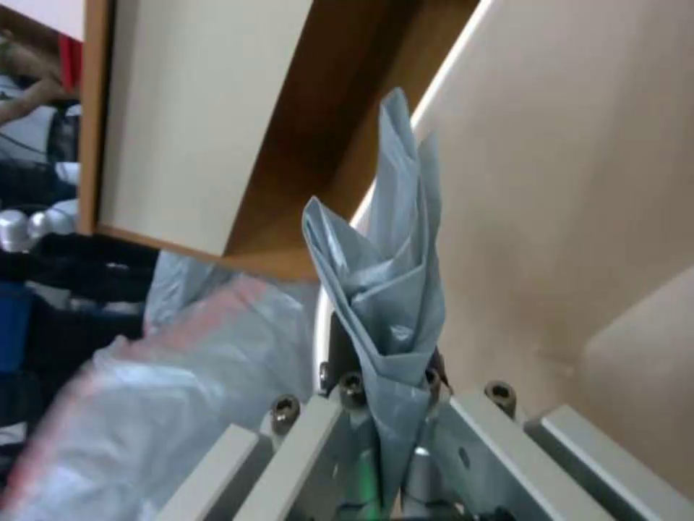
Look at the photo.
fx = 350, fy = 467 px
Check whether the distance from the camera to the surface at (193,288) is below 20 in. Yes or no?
No.
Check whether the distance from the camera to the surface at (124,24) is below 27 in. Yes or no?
Yes.
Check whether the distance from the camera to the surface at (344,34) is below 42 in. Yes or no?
Yes.
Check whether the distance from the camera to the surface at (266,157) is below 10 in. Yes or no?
No.
